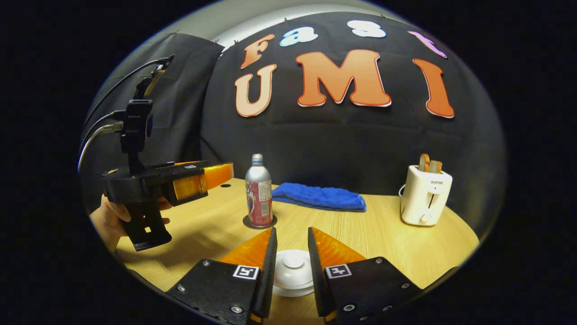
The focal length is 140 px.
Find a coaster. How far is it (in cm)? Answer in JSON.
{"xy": [247, 222], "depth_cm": 35.0}
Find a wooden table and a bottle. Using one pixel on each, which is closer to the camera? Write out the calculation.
Wooden table: at (383, 235), depth ≈ 25.5 cm
Bottle: at (258, 192), depth ≈ 31.0 cm
Depths: 25.5 < 31.0
Closer: wooden table
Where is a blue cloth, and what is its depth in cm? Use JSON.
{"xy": [320, 196], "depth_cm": 49.3}
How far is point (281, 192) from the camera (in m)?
0.524
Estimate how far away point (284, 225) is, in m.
0.344
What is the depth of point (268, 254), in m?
0.091
